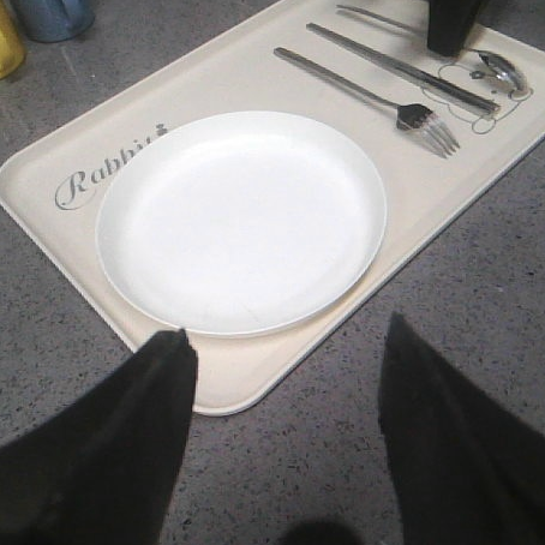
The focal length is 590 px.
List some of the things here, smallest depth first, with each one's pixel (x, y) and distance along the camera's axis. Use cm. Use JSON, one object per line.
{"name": "white plate", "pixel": [241, 223], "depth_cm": 38.7}
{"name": "silver fork", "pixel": [417, 118], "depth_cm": 43.0}
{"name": "silver knife", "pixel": [450, 91], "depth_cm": 45.6}
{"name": "silver spoon", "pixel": [503, 70], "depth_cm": 45.7}

